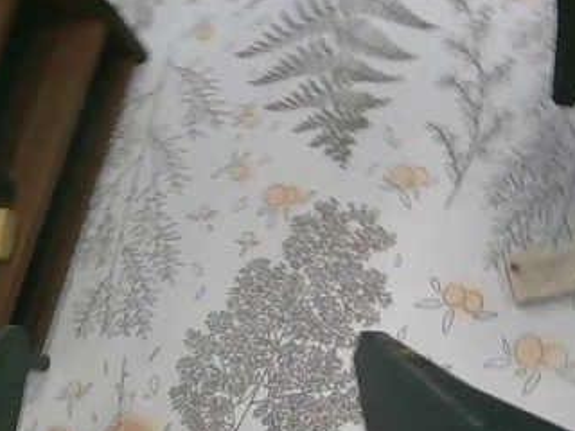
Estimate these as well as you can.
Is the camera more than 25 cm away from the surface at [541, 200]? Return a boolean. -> true
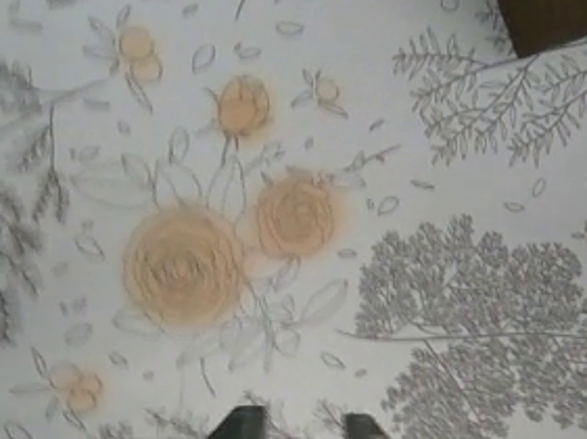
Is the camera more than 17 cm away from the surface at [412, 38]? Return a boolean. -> true
